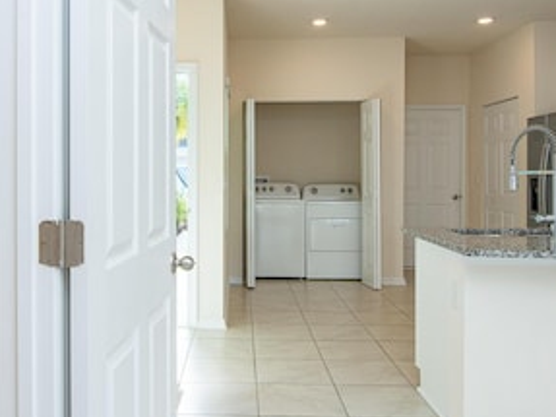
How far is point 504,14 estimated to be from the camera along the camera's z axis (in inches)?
208

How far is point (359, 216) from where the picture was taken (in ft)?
20.6

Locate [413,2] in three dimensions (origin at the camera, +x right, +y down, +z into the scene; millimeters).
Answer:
(1103, -1721, 4815)

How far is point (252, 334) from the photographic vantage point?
4253 mm

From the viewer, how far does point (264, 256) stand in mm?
6292

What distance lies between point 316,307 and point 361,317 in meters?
0.46

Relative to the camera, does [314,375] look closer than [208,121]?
Yes

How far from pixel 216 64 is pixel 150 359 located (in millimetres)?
3045

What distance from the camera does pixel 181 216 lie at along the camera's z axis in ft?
14.1

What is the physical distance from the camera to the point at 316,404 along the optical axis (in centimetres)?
303

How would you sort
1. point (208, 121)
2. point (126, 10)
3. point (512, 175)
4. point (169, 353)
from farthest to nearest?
point (208, 121), point (512, 175), point (169, 353), point (126, 10)

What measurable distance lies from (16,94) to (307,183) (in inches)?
233

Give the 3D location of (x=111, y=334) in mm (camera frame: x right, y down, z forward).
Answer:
(-351, 261, 1159)

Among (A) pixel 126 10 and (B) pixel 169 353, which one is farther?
(B) pixel 169 353

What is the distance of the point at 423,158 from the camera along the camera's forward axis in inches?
280

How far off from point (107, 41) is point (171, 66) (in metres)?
0.60

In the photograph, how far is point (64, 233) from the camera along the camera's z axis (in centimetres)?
100

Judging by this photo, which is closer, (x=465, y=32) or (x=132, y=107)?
(x=132, y=107)

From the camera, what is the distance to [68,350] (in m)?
1.05

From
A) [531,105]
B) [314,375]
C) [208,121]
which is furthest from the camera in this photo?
[531,105]

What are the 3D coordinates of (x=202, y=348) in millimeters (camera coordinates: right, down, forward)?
(-533, 942, 3876)

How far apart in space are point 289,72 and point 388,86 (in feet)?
3.38

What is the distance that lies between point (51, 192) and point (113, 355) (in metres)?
0.39
